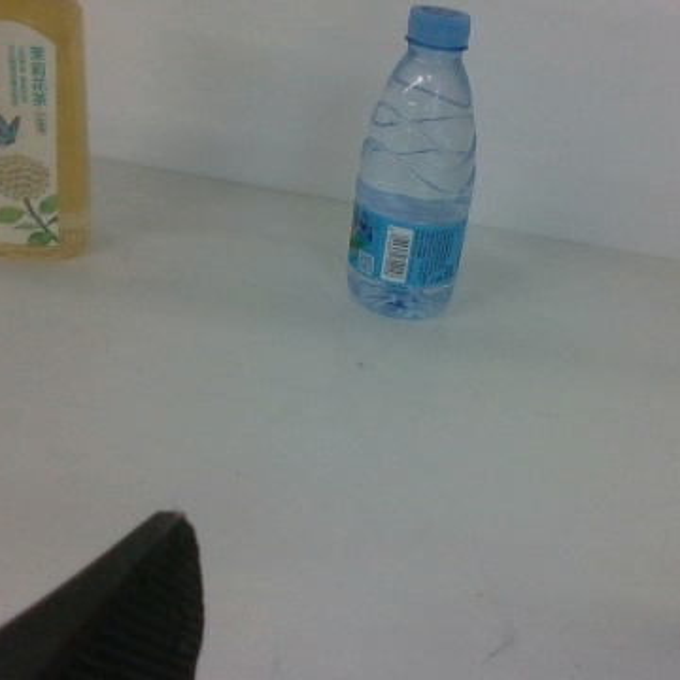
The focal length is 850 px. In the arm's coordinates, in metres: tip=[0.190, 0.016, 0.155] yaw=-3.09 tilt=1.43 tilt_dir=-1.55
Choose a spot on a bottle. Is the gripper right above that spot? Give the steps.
Bottle: pixel (418, 148)
Where the gripper would land: below the picture
Error right in the picture ~ 0.005 m
Error up in the picture ~ 0.349 m
Picture right, in the arm's axes = (cos(yaw), sin(yaw)) = (cos(-3.09), sin(-3.09)) = (-0.999, -0.052)
Picture up, in the arm's axes = (-sin(yaw), cos(yaw)) = (0.052, -0.999)
Move = error right * picture right + error up * picture up = 0.005 * (-0.999, -0.052) + 0.349 * (0.052, -0.999) = (0.013, -0.349) m
Goal = tip + move = (0.190, 0.016) + (0.013, -0.349) = (0.203, -0.333) m
Length of the move = sqrt(0.013**2 + (-0.349)**2) = 0.349 m
Lined up (within 0.02 m)? 0.349 >= 0.02, so no
